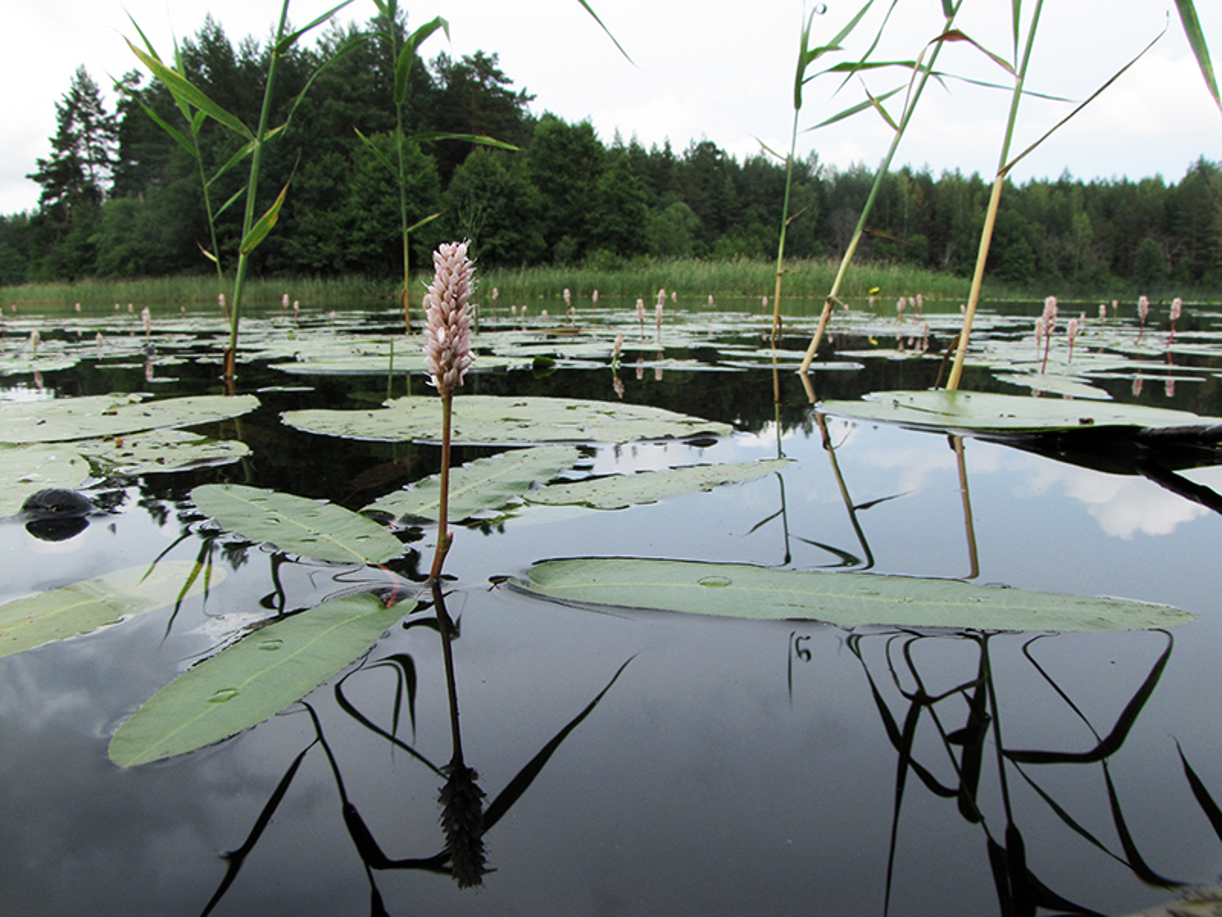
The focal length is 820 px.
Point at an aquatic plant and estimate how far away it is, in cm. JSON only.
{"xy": [446, 355], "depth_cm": 14.6}
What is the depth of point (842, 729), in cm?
12.2
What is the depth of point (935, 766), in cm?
11.4
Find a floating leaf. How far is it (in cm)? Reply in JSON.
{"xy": [827, 595], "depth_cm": 15.2}
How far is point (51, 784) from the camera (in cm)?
11.2
